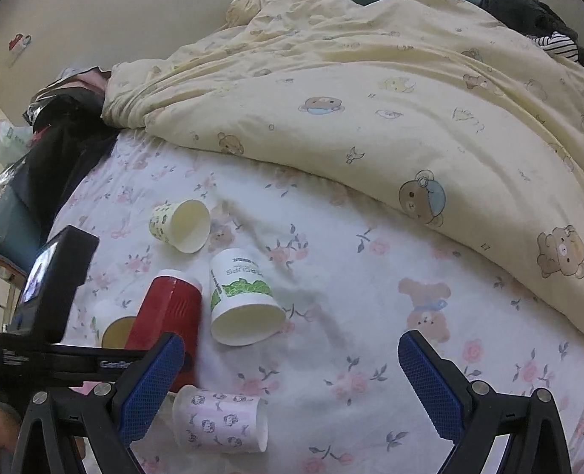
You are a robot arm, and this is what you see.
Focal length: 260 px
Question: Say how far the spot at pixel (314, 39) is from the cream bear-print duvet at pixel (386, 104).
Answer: 41.3 centimeters

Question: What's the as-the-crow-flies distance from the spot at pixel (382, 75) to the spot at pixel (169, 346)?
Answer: 44.4 centimeters

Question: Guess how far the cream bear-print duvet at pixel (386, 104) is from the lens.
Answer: 28.7 centimeters

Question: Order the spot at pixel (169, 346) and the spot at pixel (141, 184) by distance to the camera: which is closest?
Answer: the spot at pixel (169, 346)

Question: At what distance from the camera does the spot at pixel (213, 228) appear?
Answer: 35.1 centimeters

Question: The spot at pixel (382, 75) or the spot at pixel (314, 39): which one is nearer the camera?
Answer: the spot at pixel (382, 75)

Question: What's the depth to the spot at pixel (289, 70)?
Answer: 43.0 centimeters

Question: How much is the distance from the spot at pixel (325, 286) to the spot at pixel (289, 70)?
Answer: 41.2 centimeters

